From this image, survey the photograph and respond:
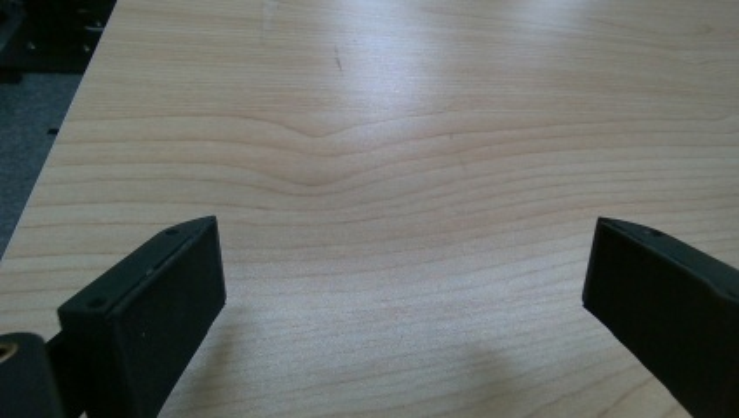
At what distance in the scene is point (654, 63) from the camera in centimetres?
22.5

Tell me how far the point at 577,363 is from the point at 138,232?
14.1cm

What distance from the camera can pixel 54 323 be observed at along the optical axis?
10.0 cm

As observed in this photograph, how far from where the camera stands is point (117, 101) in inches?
5.83

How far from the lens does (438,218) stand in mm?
137

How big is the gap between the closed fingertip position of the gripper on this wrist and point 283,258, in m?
0.038

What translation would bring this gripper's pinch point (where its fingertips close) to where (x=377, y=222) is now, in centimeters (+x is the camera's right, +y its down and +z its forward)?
(-0.7, -0.3, 1.9)

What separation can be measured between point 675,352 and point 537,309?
0.172ft

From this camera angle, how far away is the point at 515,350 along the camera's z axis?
11.3 centimetres

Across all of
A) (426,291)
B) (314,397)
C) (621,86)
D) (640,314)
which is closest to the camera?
(640,314)

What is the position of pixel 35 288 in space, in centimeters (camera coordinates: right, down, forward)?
(-9.3, 2.2, 10.4)

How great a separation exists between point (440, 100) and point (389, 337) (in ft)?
0.372

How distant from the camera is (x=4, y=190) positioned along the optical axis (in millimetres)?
881

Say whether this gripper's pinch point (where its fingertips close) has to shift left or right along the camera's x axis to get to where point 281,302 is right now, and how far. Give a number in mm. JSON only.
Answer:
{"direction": "left", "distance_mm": 36}

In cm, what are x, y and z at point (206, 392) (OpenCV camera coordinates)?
(-4.2, 4.7, 9.6)

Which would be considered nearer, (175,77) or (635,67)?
(175,77)

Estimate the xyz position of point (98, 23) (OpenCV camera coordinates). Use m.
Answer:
(-0.869, -0.596, 1.201)

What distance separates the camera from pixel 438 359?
0.109 metres

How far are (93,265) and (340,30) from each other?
15.6 centimetres

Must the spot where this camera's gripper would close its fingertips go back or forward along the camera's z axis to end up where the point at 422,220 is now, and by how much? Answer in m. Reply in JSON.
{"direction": "forward", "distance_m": 0.022}

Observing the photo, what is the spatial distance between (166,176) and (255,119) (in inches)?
1.63

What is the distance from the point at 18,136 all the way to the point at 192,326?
1.271 metres

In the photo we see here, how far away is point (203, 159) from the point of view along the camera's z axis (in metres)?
0.138

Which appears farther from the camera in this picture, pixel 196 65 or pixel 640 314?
pixel 196 65

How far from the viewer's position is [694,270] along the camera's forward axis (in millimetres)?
67

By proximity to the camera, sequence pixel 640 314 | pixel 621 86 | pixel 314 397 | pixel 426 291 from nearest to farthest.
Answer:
pixel 640 314 < pixel 314 397 < pixel 426 291 < pixel 621 86
